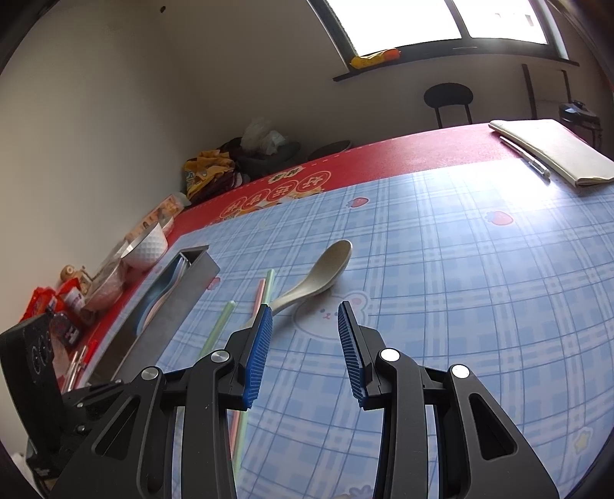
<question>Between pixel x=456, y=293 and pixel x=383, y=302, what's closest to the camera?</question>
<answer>pixel x=456, y=293</answer>
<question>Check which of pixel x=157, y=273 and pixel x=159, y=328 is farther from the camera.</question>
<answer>pixel x=157, y=273</answer>
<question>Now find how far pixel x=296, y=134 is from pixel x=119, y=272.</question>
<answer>about 1.093 m</answer>
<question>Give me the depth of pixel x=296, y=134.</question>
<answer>about 1.188 m</answer>
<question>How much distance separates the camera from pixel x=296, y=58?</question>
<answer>about 0.896 m</answer>
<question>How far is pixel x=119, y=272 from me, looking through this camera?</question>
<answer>about 0.480 m</answer>
